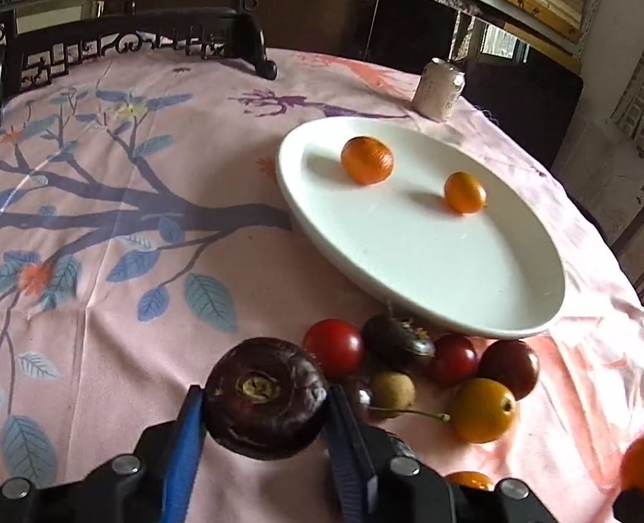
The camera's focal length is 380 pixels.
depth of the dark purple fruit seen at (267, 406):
0.105 m
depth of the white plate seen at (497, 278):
0.283 m
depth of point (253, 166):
0.299 m
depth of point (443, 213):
0.324 m
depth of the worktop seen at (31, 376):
0.138 m
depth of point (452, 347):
0.196 m
